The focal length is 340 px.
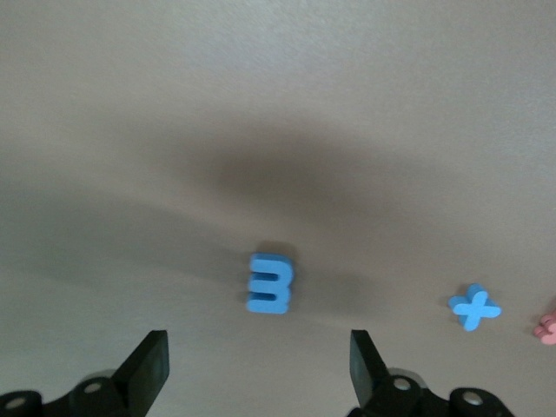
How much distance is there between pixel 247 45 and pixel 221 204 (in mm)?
78

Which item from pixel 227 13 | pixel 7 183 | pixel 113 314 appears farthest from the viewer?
pixel 113 314

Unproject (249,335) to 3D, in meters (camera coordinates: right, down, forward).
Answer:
(-0.020, 0.078, 0.213)

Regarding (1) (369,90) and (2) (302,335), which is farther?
(2) (302,335)

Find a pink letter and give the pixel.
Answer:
[547, 327]

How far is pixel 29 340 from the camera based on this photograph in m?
0.21

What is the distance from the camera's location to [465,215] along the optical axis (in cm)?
18.3

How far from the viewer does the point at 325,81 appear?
156 millimetres

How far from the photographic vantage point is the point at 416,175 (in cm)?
17.4

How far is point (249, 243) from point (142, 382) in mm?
86

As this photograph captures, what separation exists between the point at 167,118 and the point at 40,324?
155 millimetres

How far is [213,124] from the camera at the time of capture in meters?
0.16

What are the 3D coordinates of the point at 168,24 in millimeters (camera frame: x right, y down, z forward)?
(-49, -82, 146)

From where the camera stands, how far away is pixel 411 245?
19.0 cm

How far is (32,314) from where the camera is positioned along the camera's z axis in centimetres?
20.4

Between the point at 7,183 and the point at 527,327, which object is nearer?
the point at 7,183

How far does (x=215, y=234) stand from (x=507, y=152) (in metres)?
0.16

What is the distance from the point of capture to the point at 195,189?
0.17 meters
